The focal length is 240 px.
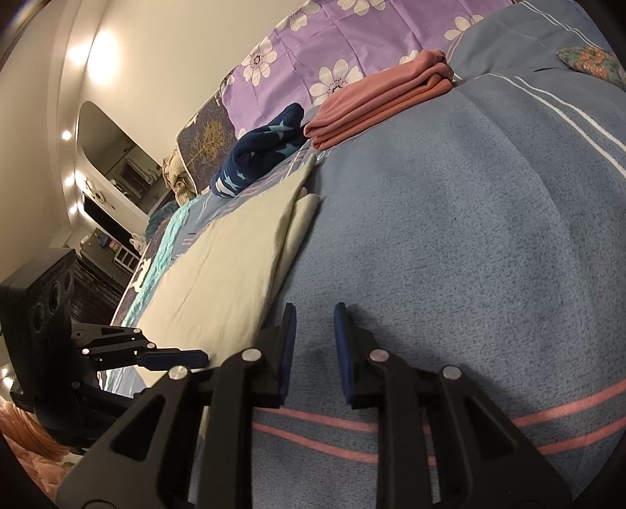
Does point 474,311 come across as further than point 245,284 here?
No

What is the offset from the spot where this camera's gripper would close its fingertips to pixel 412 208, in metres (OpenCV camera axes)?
(0.056, -0.059, 0.002)

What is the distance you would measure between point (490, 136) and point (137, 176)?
180.81 inches

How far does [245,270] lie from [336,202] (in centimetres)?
10.4

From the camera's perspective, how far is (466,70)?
0.970ft

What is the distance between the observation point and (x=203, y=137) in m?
1.227

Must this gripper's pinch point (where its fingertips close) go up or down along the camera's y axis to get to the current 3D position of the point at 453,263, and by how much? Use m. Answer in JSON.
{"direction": "up", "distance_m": 0.029}

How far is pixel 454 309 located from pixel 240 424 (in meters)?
0.085

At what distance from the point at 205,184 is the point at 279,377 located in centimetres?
151.4

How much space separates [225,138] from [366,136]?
116.6cm

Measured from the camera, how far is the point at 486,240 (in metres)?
0.084

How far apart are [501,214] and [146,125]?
2.183 meters

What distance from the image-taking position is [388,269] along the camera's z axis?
0.120m

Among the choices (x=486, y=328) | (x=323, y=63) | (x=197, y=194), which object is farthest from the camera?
(x=197, y=194)

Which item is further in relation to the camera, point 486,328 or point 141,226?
point 141,226

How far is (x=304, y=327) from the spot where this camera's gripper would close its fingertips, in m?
0.017

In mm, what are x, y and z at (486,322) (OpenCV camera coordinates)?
(63, 28, 68)

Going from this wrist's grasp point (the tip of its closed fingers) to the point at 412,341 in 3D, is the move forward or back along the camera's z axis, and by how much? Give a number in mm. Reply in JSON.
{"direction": "back", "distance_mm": 42}

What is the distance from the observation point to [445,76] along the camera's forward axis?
0.600ft

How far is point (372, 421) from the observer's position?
0.252ft

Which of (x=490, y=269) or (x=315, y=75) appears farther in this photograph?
(x=315, y=75)

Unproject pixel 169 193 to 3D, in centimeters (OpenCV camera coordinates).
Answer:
(-215.1, -80.3, 306.4)

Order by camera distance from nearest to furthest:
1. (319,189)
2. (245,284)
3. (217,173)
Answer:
1. (245,284)
2. (319,189)
3. (217,173)

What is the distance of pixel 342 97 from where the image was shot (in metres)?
0.300

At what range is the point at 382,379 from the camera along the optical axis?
0.069 meters

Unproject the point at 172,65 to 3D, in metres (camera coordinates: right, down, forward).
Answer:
(-0.895, -1.148, 0.989)

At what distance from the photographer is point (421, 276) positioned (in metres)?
0.102
